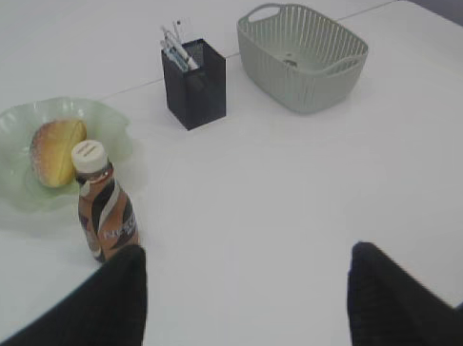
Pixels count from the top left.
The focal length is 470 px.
How broad is the grey-green basket? Spell it out. Answer: twenty-three centimetres
At what distance from the camera does the pen holder appear? Spell it out. Answer: sixty-nine centimetres
which one is more distant the grey-green basket or the bread Answer: the grey-green basket
